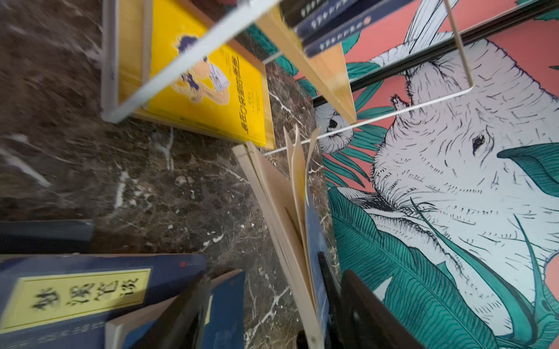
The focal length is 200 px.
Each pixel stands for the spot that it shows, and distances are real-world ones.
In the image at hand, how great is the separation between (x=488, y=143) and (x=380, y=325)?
2.679 feet

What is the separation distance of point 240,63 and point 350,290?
36.2 centimetres

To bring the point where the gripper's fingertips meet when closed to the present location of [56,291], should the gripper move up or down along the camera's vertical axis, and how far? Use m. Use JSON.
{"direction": "down", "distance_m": 0.035}

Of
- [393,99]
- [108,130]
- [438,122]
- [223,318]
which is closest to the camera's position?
[108,130]

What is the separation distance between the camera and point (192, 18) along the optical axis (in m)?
0.275

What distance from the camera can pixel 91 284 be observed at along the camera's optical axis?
0.538 feet

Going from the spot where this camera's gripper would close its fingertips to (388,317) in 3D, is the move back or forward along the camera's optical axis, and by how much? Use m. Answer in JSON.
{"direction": "back", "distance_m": 0.030}

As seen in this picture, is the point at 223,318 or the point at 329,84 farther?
the point at 223,318

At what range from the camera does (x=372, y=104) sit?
786 mm

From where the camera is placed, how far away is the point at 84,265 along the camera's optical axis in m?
0.161

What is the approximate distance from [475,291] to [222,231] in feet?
2.506

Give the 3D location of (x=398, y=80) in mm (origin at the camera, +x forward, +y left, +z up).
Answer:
(743, -476, 313)

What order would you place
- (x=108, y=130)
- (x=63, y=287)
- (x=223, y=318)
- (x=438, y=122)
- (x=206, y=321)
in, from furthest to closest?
(x=438, y=122) > (x=223, y=318) > (x=206, y=321) > (x=108, y=130) > (x=63, y=287)

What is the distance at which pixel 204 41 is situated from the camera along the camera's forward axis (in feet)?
0.422

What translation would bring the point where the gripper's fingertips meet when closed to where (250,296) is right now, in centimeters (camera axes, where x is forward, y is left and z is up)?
(24.7, 4.0, -15.8)

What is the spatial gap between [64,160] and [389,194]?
82.8cm

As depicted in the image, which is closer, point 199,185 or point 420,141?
point 199,185

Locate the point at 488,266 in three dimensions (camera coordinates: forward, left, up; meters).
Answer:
(0.565, -0.622, -0.264)

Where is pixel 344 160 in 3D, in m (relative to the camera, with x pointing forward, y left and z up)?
(0.825, -0.298, 0.034)

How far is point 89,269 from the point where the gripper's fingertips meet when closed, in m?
0.170

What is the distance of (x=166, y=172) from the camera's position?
0.262m

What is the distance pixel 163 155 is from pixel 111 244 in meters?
0.110

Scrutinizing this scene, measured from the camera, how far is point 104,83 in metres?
0.218

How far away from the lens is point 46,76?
185 millimetres

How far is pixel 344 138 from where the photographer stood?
0.834 m

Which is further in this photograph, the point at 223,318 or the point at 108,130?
the point at 223,318

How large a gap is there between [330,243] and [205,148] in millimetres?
563
